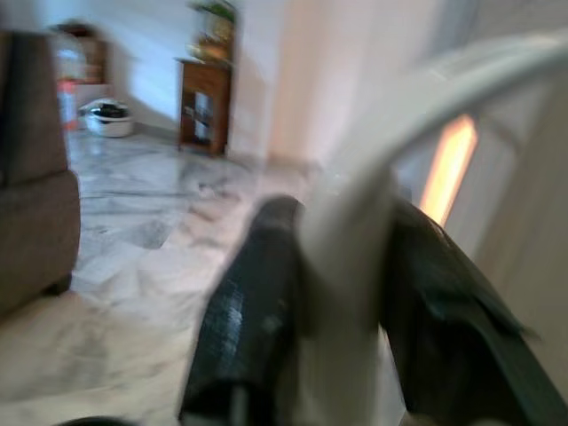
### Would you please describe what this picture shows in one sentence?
A blurry indoor view shows dark gripper fingers around a pale curved bar in the foreground, with a brown upholstered seat at the left and a small wooden cabinet against the far wall.

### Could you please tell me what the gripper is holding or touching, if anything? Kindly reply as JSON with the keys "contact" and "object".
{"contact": true, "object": "blurred white curved bar, possibly a handle"}

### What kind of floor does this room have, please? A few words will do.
Shiny, pale marble-like floor

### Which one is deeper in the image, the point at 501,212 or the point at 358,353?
The point at 501,212

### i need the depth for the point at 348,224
6.6 cm

